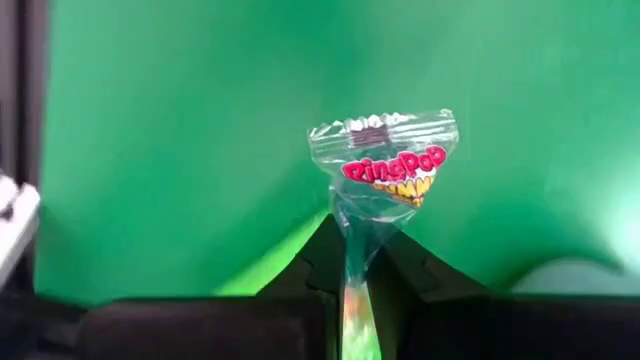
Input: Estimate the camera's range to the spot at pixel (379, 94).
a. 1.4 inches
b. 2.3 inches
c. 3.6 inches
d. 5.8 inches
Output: d
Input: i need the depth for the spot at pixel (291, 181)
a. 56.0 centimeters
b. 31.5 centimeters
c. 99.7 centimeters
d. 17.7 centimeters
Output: d
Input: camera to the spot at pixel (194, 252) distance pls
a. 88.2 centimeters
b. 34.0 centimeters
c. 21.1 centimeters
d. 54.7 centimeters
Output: c
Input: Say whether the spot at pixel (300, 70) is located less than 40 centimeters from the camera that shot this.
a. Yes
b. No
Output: a
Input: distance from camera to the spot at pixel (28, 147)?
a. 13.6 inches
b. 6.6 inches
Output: b
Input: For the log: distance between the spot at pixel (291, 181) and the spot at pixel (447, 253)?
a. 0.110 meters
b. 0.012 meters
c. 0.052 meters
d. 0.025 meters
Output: a
